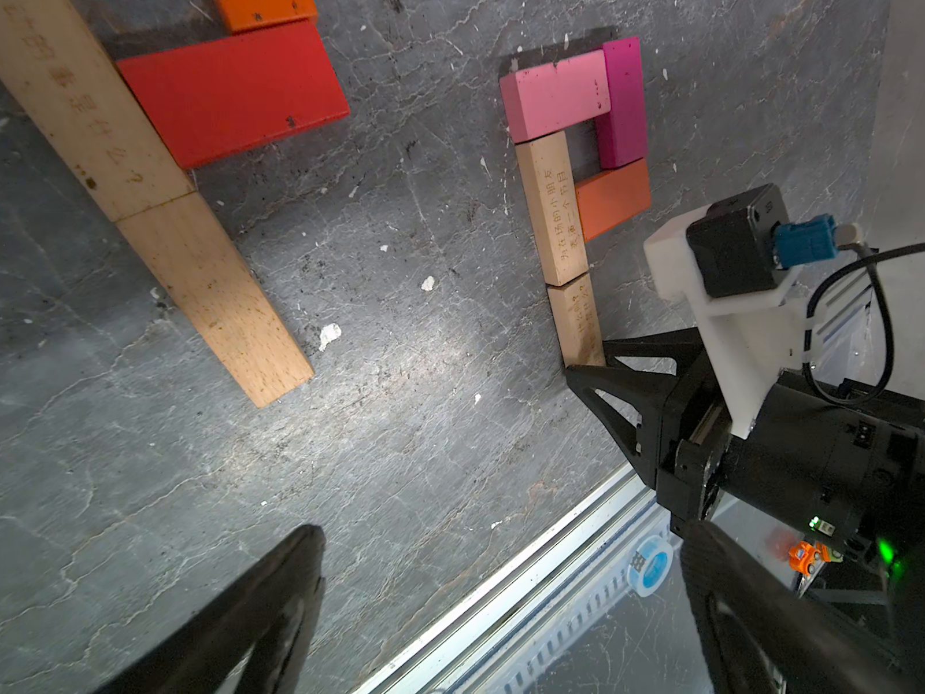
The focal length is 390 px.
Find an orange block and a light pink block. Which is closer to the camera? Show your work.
Orange block: at (613, 196), depth ≈ 23.4 cm
Light pink block: at (555, 95), depth ≈ 19.6 cm
Depths: 19.6 < 23.4
Answer: light pink block
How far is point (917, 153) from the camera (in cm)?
47.8
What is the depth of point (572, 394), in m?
0.275
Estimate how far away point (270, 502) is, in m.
0.180
